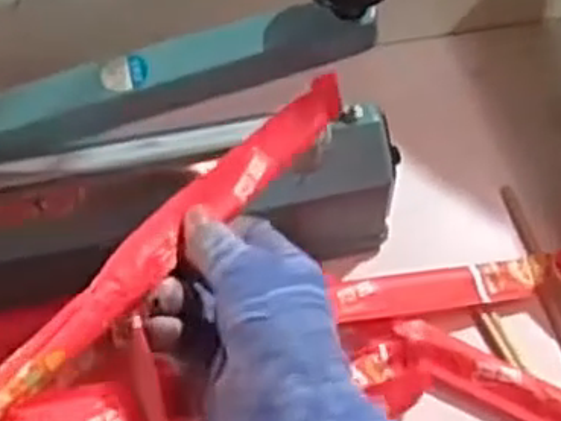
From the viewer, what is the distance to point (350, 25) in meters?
0.485

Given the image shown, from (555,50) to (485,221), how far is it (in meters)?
0.191

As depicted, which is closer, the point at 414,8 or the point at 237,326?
the point at 237,326

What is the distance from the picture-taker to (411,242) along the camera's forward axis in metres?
0.603

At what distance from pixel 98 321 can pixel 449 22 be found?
0.423 m

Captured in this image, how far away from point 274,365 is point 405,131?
0.347 meters

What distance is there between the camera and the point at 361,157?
0.555m

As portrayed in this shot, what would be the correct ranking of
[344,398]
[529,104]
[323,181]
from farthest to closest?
[529,104]
[323,181]
[344,398]

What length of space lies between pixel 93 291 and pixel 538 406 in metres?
0.282

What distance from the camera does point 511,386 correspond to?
543 millimetres

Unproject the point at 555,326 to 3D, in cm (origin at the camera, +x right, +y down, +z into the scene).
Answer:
(16.7, 7.0, 58.4)

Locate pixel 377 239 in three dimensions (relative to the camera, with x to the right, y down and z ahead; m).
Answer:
(0.060, 0.018, 0.596)

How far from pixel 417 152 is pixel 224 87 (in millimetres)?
206

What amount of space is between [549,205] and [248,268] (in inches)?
12.95

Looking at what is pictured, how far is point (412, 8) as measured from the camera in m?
0.683

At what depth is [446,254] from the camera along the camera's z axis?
1.973 feet

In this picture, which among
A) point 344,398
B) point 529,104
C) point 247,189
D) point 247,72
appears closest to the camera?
point 344,398

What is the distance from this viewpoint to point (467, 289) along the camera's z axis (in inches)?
22.82

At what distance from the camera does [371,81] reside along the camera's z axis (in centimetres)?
68.2

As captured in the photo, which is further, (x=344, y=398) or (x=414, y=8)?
(x=414, y=8)

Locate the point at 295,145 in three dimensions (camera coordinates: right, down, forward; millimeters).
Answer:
(7, -31, 460)

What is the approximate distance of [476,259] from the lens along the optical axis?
602 mm

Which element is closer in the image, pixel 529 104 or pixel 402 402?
pixel 402 402
